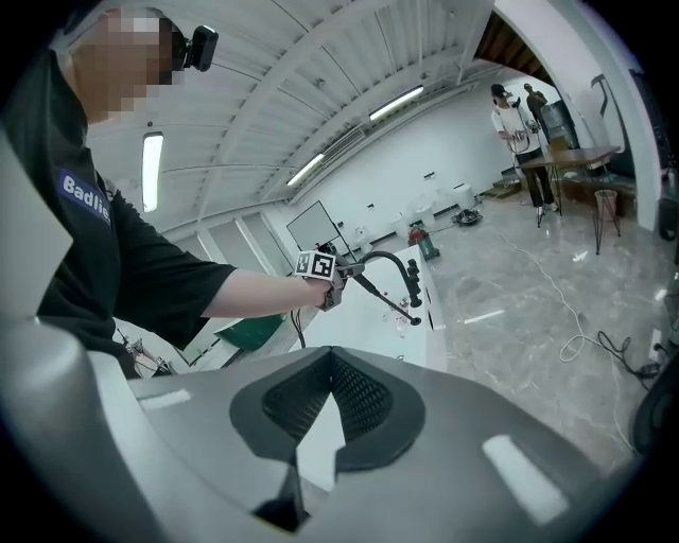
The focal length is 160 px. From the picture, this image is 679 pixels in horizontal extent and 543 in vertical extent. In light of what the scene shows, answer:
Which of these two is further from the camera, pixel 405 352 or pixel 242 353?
pixel 242 353

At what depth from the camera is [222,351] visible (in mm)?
2464

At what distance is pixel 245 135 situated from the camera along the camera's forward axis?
72.40 inches

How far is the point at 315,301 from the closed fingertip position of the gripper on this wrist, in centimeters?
31.5

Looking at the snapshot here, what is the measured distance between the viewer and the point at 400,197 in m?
4.14

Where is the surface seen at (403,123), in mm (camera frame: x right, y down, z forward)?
(1789, -3752, 3154)

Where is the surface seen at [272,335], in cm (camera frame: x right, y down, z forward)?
(-122.8, 134.4, 285.0)

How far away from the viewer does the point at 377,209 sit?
4547 millimetres

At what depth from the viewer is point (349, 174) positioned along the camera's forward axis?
14.411 feet

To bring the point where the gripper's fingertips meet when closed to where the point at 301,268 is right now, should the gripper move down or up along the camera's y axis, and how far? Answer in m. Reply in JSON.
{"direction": "up", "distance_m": 0.048}

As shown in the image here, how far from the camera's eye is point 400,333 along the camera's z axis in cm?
109.4

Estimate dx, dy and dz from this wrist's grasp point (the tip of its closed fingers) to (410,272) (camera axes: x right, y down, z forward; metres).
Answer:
(0.420, -0.024, 0.730)

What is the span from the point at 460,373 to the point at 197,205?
4.41 meters

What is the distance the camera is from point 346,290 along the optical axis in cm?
152.1

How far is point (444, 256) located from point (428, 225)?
194.0cm

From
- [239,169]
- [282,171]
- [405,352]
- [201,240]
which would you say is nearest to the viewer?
[405,352]

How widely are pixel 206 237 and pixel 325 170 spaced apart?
11.662 ft

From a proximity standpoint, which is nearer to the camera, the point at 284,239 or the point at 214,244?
the point at 214,244

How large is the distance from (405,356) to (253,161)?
366.7 centimetres

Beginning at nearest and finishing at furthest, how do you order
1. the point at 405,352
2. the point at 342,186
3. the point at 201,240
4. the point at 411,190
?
1. the point at 405,352
2. the point at 201,240
3. the point at 411,190
4. the point at 342,186

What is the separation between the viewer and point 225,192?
2926mm

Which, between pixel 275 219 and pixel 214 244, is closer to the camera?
pixel 214 244

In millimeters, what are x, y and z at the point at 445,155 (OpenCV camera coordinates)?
(2837, -2883, 3151)

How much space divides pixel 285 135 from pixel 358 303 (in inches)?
122.97

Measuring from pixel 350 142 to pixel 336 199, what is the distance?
182.1 centimetres

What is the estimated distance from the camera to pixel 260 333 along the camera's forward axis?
268.6cm

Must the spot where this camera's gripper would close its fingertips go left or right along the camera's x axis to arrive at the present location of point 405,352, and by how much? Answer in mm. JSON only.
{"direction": "right", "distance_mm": 258}
